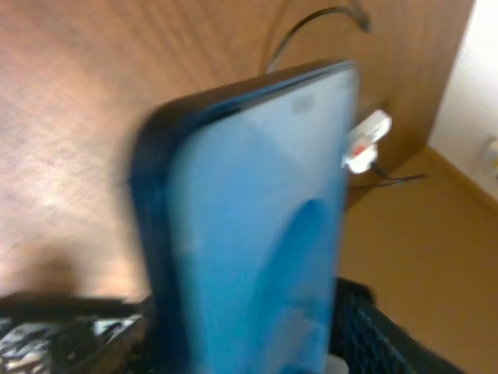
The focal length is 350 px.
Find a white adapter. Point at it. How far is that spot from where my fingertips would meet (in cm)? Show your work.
Where the fingertips would meet: pixel (270, 314), depth ≈ 9.5 cm
White adapter: pixel (371, 131), depth ≈ 58.7 cm
Ahead = object depth − fingertip depth = 58.7 − 9.5 = 49.2 cm
Right of the fingertips ≈ 16.6 cm
Down from the fingertips ≈ -13.7 cm
Total distance = √(ahead² + right² + down²) = √(49.2² + 16.6² + (-13.7)²) = 53.7 cm
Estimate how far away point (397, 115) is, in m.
0.676
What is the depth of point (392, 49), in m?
0.484
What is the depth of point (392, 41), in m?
0.470
